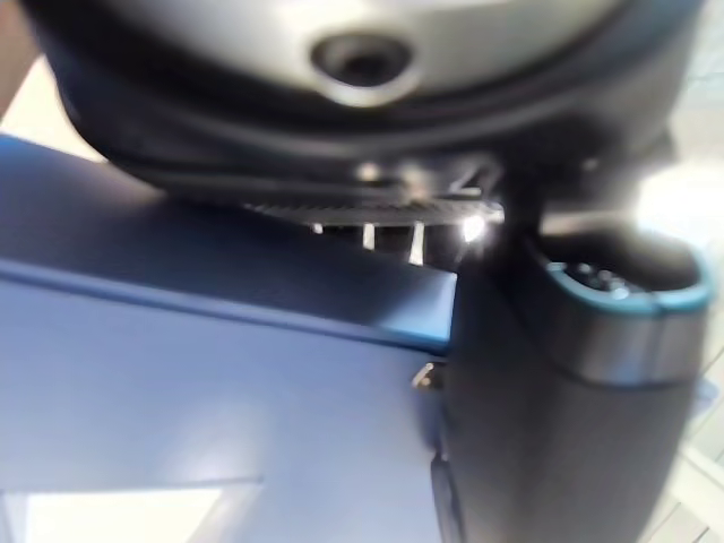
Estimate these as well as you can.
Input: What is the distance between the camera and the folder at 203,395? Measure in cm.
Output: 6.5 cm
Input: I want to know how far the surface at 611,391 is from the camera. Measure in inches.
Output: 1.8 in
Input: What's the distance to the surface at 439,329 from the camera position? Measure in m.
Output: 0.076 m
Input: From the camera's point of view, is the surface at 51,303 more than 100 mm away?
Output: Nope
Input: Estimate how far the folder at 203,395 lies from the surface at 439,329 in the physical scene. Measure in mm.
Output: 50 mm
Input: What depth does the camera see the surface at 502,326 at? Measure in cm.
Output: 5.4 cm
